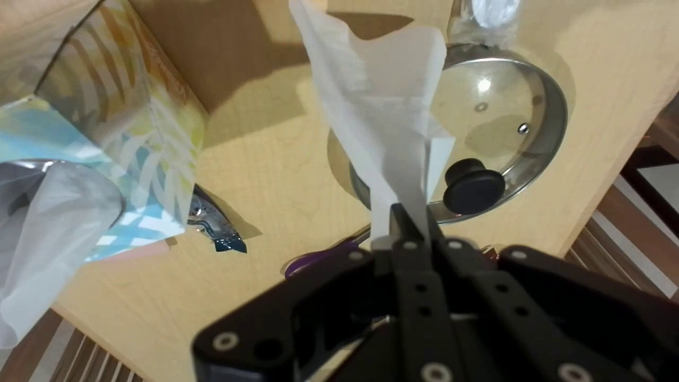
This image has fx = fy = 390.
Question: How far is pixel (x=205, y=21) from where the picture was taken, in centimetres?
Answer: Roughly 28.2 cm.

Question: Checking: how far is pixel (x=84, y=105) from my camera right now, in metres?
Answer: Roughly 0.194 m from the viewpoint.

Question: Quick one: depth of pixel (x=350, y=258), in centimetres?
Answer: Around 11.7 cm.

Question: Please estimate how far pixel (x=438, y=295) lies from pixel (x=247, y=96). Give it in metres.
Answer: 0.279 m

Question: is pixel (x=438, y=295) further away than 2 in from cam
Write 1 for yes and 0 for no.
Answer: 1

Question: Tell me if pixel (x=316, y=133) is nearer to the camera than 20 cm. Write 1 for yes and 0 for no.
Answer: 0

